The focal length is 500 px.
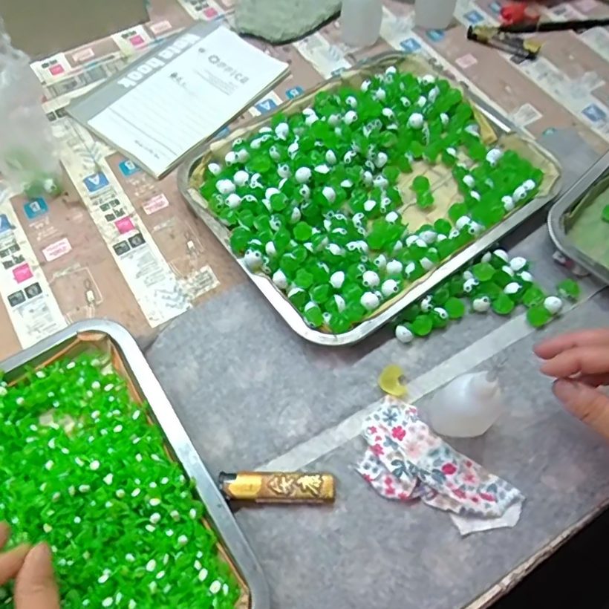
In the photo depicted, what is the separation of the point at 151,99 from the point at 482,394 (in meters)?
0.43

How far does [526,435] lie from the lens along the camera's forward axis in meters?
0.37

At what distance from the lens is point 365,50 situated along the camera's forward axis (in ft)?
1.85

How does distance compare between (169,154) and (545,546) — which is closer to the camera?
(545,546)

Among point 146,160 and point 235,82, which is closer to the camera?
point 146,160

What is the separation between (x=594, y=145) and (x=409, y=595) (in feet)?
1.41

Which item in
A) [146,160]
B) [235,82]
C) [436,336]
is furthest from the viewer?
[235,82]

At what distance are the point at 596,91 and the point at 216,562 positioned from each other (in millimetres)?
548

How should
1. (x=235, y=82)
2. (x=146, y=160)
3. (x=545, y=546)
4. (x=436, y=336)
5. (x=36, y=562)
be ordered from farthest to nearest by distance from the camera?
1. (x=235, y=82)
2. (x=146, y=160)
3. (x=436, y=336)
4. (x=545, y=546)
5. (x=36, y=562)

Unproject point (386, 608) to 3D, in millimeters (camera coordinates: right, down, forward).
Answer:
(52, 194, 319)

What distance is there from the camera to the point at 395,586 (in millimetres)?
326

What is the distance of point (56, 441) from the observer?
1.165 feet

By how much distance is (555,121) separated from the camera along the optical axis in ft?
1.65

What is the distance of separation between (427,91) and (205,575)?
46.8 cm

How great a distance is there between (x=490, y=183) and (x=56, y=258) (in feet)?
1.30

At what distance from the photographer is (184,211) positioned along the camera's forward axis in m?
0.47

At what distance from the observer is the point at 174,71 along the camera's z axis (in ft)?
1.74

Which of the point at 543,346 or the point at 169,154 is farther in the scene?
the point at 169,154

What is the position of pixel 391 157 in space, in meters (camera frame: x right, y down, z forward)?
(0.083, -0.140, 0.480)

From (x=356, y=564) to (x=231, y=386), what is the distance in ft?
0.50

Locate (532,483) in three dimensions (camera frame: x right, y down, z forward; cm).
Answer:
(16.1, 12.6, 35.4)

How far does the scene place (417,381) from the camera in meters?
0.39

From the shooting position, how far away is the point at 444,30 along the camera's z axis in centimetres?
56.5
